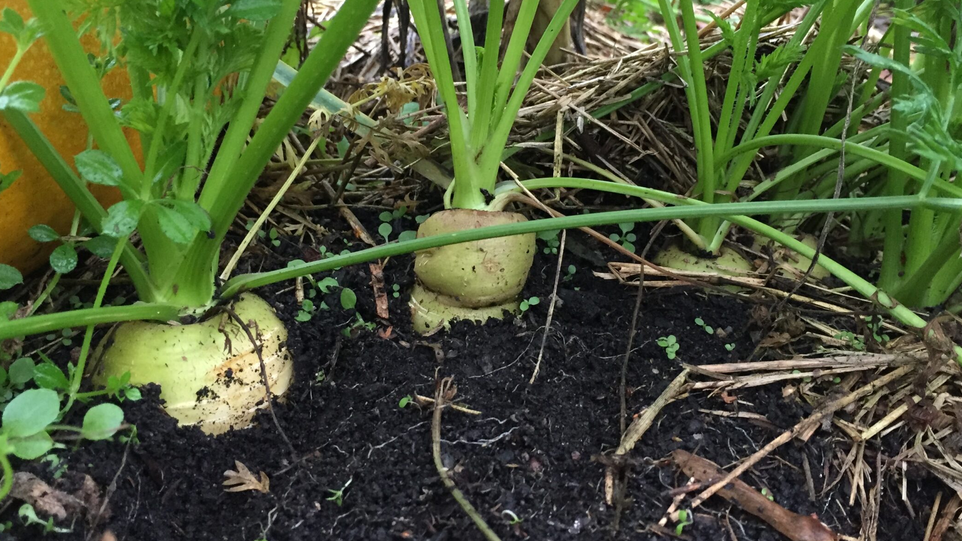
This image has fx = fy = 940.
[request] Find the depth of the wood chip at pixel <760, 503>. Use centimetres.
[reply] 25.5cm
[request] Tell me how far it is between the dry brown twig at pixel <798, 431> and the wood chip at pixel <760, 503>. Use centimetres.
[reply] 3.0cm
